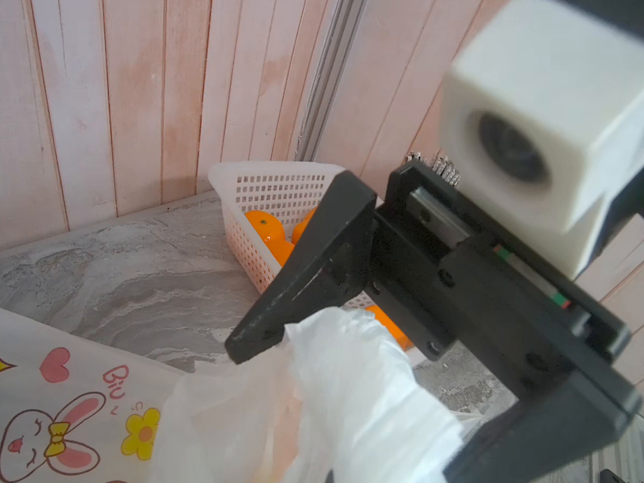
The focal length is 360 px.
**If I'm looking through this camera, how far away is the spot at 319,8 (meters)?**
I'd say 0.659 m.

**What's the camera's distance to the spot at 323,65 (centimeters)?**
It's about 72.9 cm away.

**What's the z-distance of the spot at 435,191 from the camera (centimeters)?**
Depth: 13.6 cm.

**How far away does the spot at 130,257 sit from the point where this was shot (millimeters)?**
Close to 478 mm.

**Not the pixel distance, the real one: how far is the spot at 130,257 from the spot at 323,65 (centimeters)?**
Roughly 48.4 cm in a straight line.

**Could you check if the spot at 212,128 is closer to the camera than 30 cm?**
No.

